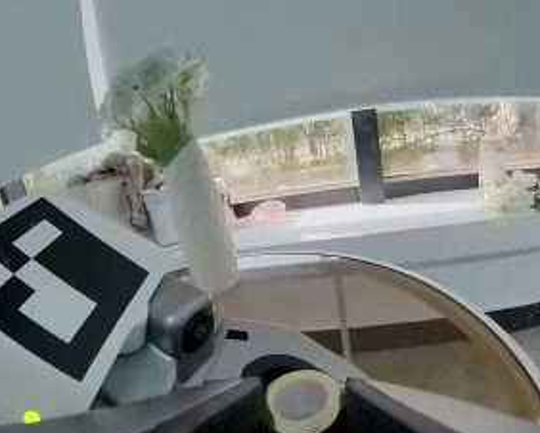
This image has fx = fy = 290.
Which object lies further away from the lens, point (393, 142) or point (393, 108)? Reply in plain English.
The more distant is point (393, 142).
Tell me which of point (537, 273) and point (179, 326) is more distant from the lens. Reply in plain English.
Point (537, 273).
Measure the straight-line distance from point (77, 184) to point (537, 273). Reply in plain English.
Straight line: 53.9 inches.
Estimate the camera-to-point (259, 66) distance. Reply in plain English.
Estimated at 32.0 inches.
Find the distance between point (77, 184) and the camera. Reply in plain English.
Roughly 32.1 inches from the viewpoint.
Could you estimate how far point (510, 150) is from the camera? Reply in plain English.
Somewhere near 35.2 inches.
